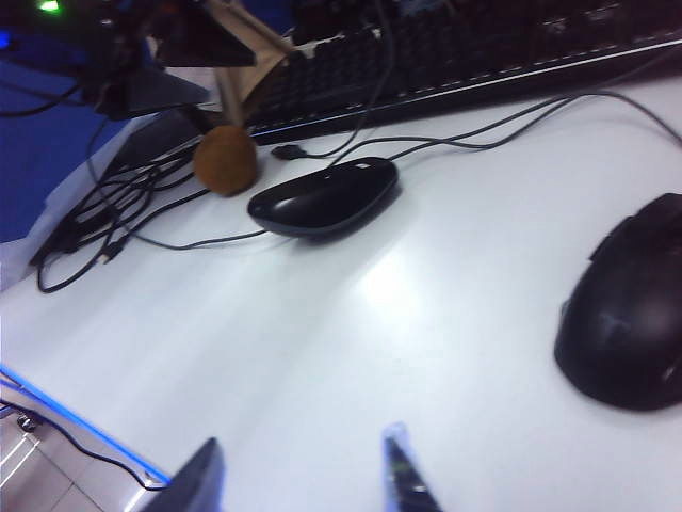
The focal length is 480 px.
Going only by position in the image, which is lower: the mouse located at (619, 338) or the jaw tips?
the jaw tips
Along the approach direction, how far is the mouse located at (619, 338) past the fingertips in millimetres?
83mm
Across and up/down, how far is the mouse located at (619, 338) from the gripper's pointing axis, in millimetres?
112mm to the right, 44mm down
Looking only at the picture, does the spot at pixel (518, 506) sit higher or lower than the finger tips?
lower
